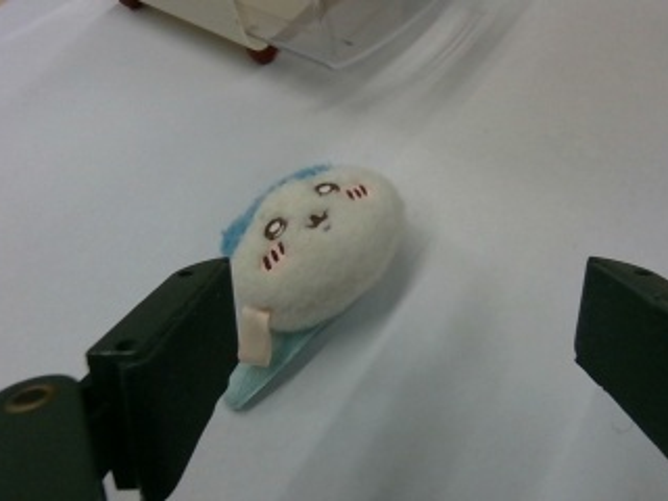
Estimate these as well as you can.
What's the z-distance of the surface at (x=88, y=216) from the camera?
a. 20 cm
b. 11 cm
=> a
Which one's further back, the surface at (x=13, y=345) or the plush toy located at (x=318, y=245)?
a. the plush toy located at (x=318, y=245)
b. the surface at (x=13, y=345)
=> b
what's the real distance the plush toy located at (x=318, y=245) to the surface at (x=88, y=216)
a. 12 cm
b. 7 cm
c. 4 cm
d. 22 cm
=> a
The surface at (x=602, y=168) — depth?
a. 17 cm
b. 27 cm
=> a
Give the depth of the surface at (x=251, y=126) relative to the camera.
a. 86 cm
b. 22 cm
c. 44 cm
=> b
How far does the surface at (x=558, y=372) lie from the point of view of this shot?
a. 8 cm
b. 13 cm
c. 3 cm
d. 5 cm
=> b
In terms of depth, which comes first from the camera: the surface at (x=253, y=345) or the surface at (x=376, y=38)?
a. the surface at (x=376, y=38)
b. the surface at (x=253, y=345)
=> b
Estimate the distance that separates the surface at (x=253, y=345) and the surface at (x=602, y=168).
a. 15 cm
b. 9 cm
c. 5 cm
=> a
